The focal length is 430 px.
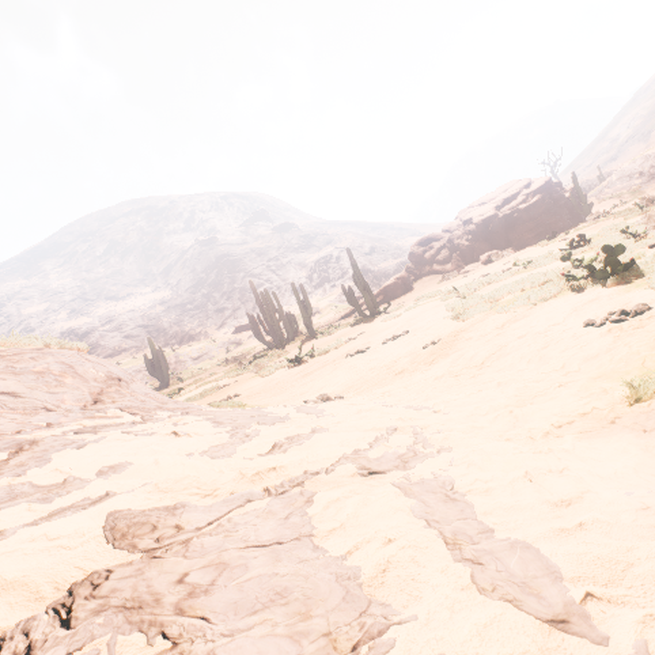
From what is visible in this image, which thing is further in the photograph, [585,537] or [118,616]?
[585,537]

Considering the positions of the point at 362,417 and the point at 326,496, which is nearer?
the point at 326,496

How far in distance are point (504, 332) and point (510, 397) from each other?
326cm

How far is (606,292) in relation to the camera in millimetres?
6214

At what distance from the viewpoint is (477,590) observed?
1.11 m

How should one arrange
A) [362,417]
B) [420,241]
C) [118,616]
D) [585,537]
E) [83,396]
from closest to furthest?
1. [118,616]
2. [585,537]
3. [362,417]
4. [83,396]
5. [420,241]

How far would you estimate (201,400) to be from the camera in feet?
48.3

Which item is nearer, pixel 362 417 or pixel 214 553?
pixel 214 553

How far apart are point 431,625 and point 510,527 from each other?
541 millimetres

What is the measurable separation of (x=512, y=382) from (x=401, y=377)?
2488 mm

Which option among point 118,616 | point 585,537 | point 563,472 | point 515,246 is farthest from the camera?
point 515,246

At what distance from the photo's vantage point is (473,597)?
1085 mm

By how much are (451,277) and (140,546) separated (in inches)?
1034

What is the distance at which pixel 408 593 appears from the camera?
3.77ft

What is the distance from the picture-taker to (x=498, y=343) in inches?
238

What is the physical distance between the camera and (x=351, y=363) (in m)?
9.99

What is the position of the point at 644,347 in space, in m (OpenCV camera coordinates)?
(2.82, 0.18, 3.62)

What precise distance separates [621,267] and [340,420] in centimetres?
594

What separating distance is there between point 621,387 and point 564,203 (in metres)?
32.1

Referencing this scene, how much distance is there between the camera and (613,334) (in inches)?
170

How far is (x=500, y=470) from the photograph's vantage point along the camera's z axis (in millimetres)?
1867

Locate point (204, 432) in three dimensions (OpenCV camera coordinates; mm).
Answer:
(-786, 679, 2970)

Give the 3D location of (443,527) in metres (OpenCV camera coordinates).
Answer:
(0.39, 0.66, 1.44)
